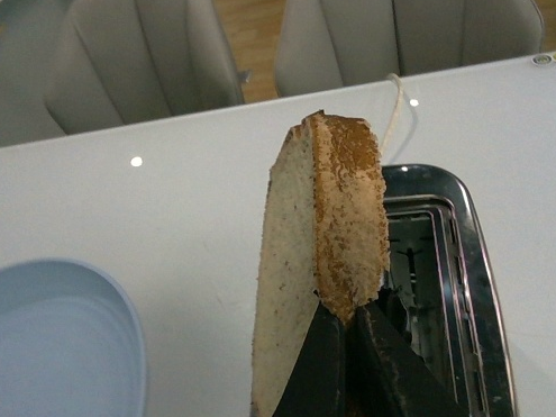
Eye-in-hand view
Need the closer of the spot at pixel (526,107) and the bread to the camera.

The bread

Camera distance of the spot at pixel (473,393)?

0.244 m

